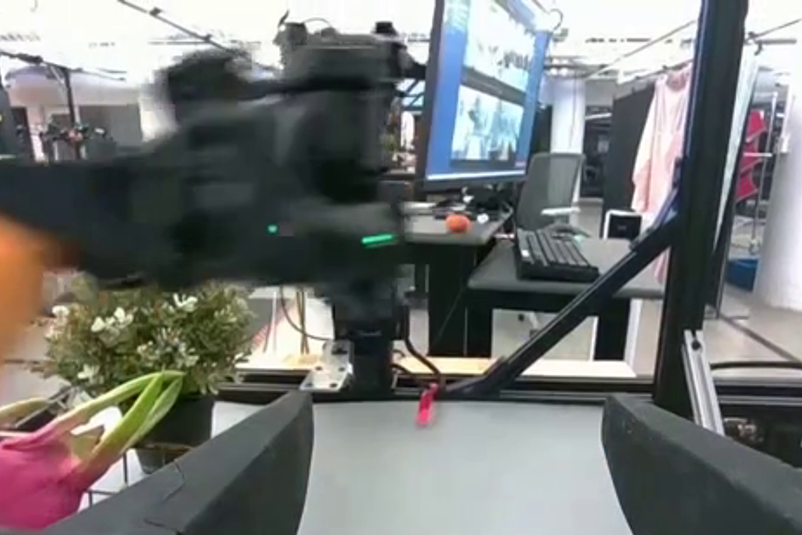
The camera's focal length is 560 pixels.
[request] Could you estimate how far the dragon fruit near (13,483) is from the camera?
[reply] 11.2 inches
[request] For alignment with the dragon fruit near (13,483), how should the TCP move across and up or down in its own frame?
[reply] 8.4 inches to the left; 4.8 inches down
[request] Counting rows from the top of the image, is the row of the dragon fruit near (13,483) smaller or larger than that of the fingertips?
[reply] larger
